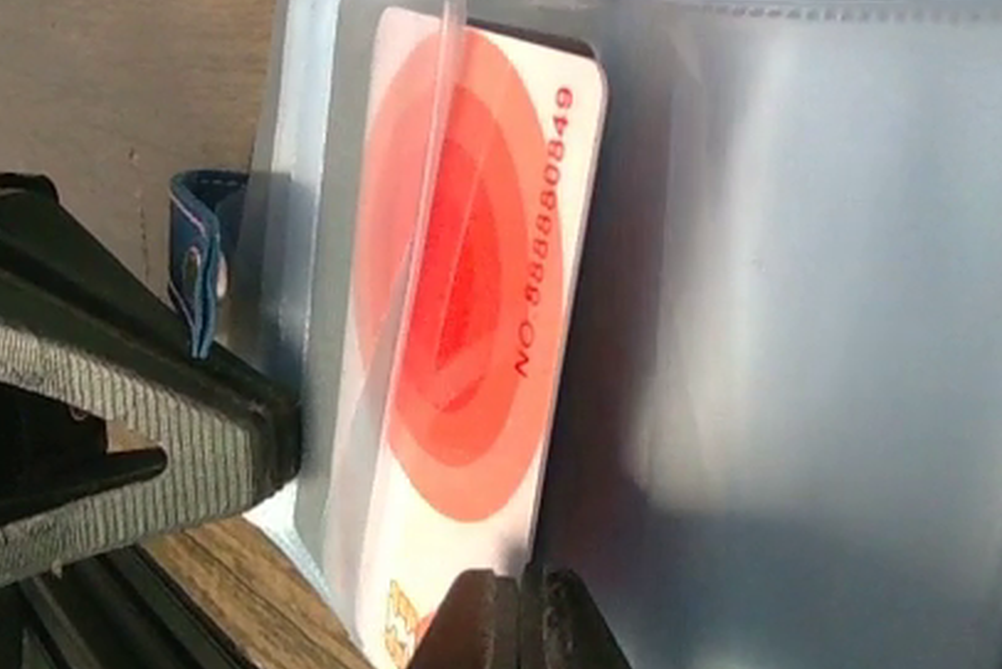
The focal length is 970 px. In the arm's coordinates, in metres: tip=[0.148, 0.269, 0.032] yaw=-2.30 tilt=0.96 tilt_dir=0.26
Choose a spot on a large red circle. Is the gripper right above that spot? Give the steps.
Large red circle: at (477, 361)
Going straight down, the gripper lands at: (525, 627)
Offset right in the image ≈ -0.009 m
Offset up in the image ≈ 0.025 m
Image right, in the arm's axes = (cos(yaw), sin(yaw)) = (cos(-2.30), sin(-2.30)) = (-0.666, -0.746)
Image up, in the arm's axes = (-sin(yaw), cos(yaw)) = (0.746, -0.666)
Move = offset right · image right + offset up · image up = -0.009 · (-0.666, -0.746) + 0.025 · (0.746, -0.666) = (0.025, -0.010) m
Target = tip + move = (0.148, 0.269) + (0.025, -0.010) = (0.173, 0.259) m
Length of the move = √(0.025² + (-0.010)²) = 0.027 m
Lined up (within 0.02 m)? 0.027 ≥ 0.02, so no
